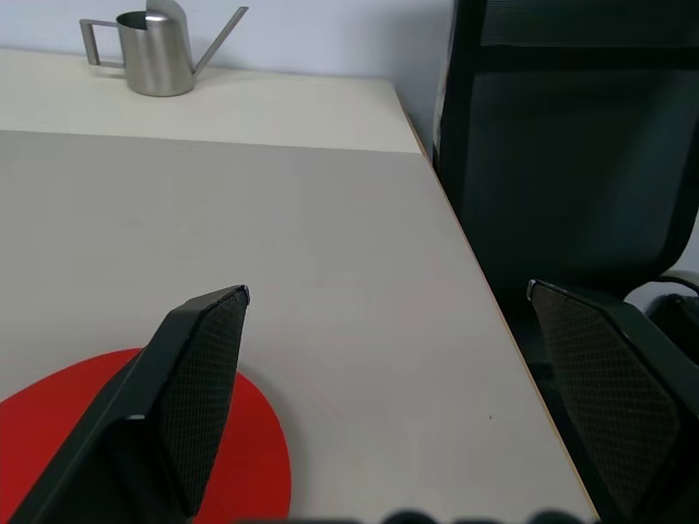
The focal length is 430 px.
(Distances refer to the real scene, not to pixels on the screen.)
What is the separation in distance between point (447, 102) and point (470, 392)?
0.346 m

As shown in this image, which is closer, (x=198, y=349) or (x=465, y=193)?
(x=198, y=349)

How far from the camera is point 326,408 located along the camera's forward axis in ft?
0.769

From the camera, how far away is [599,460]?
0.077 meters

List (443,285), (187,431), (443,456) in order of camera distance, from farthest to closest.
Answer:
1. (443,285)
2. (443,456)
3. (187,431)

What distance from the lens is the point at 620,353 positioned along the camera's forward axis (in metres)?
0.071

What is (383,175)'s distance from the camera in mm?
462

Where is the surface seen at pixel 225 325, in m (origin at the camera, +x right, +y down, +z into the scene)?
(-0.024, 0.013, 0.089)

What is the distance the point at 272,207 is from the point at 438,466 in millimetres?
250

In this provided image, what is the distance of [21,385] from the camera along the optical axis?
22.9 centimetres

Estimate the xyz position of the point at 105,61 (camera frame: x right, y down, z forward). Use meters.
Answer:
(-0.330, -0.277, 0.589)

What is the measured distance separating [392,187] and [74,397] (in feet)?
1.072

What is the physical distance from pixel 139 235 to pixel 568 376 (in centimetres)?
32.4

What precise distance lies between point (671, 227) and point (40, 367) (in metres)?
0.809

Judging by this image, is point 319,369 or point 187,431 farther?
point 319,369

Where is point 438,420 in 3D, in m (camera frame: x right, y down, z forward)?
(0.052, 0.088, 0.237)

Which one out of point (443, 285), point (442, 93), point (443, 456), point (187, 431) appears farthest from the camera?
point (442, 93)

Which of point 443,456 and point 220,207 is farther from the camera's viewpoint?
point 220,207

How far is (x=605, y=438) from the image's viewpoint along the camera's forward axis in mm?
75

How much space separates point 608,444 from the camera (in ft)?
0.244

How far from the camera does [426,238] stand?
1.230 ft

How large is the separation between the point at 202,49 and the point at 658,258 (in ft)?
2.542

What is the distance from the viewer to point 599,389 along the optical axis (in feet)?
0.255
